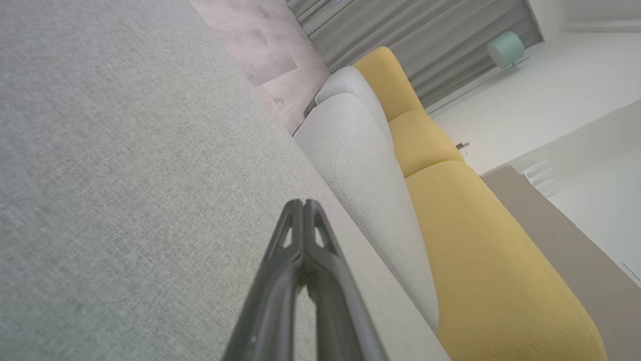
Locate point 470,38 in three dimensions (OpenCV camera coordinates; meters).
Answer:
(1.619, -1.538, 3.308)

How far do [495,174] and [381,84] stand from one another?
4.297 ft

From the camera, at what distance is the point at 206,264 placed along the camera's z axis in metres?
0.17

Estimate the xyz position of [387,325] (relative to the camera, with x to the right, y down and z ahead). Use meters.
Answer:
(0.076, 0.166, 0.342)

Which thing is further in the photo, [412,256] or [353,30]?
[353,30]

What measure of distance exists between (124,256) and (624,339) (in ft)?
4.21

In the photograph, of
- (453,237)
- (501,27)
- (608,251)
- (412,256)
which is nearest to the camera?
(412,256)

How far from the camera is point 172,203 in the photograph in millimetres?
170

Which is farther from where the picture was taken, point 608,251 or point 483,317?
point 608,251

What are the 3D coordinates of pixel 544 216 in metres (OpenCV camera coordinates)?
(1.019, 0.163, 1.396)

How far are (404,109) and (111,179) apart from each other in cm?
282.8

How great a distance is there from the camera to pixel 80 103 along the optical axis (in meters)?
0.15

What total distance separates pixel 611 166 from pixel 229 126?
2.27 m

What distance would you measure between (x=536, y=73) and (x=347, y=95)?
7.042 feet

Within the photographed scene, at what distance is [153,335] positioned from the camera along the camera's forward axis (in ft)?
0.42

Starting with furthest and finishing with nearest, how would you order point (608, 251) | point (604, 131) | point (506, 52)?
1. point (506, 52)
2. point (604, 131)
3. point (608, 251)

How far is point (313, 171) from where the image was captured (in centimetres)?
43.3

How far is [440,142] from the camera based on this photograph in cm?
189.8

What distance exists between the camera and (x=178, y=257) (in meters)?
0.16

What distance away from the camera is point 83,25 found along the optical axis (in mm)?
180

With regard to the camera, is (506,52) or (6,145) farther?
(506,52)

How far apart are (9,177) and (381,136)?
55.48 inches

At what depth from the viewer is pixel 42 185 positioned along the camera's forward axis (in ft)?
0.39
